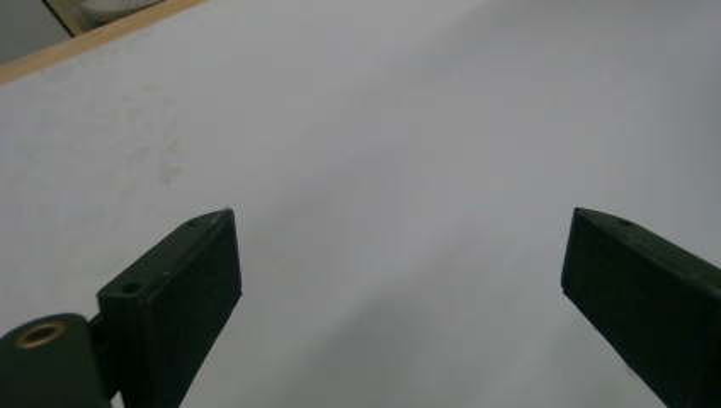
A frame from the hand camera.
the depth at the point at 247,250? The distance from the camera to the point at 247,250 is 169 mm.
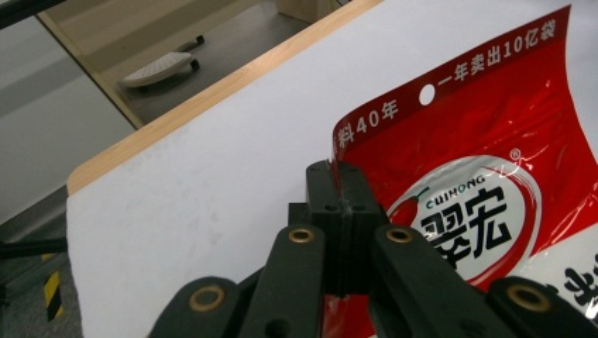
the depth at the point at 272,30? The distance from the camera to the point at 272,30 is 1867 mm.
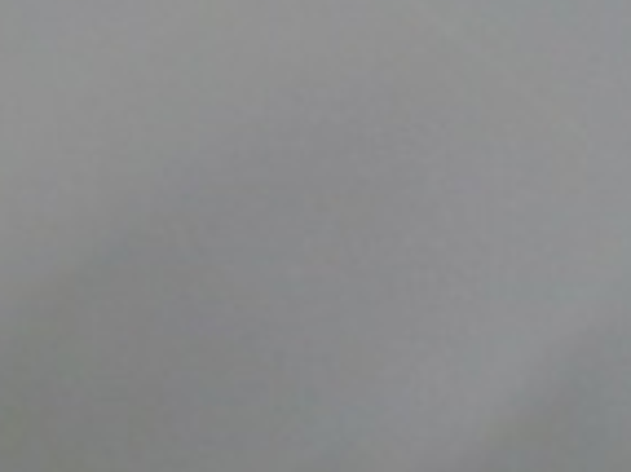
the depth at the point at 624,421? The distance from the camera to the point at 624,421 is 139 mm.
